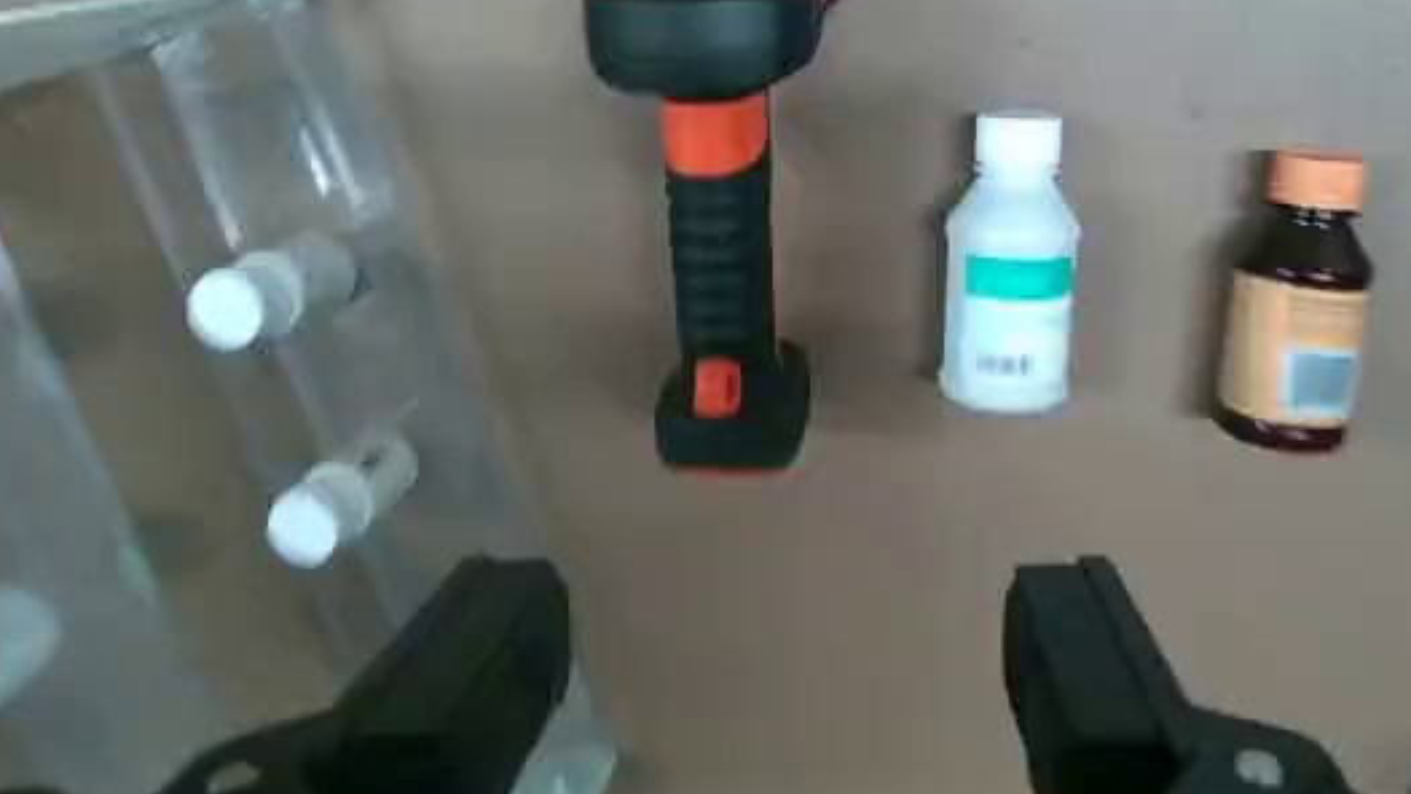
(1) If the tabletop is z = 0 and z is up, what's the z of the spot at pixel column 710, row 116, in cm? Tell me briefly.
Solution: It's 8.3cm up.
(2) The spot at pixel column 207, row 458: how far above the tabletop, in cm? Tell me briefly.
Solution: It's 0.0cm up.
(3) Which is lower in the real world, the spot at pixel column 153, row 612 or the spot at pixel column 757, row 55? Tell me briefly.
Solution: It's the spot at pixel column 153, row 612.
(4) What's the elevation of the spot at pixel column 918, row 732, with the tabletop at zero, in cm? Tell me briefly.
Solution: Its height is 0.0cm.
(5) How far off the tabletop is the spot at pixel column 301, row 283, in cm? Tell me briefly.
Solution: It's 2.9cm up.
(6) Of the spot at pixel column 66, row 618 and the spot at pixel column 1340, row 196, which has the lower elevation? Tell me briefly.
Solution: It's the spot at pixel column 1340, row 196.
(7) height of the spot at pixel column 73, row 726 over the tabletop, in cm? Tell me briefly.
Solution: It's 8.0cm up.
